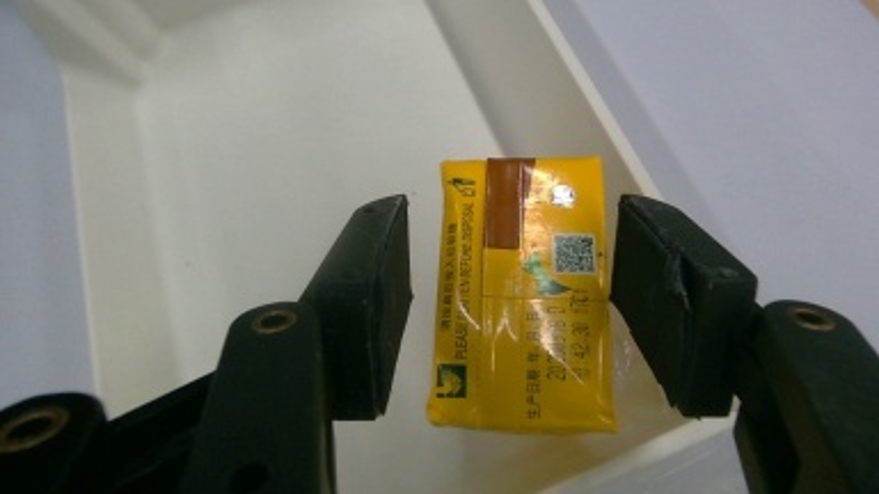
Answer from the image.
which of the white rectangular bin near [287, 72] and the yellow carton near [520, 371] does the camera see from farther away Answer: The white rectangular bin, it's more distant.
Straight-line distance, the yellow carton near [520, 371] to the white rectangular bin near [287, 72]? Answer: approx 22.8 centimeters
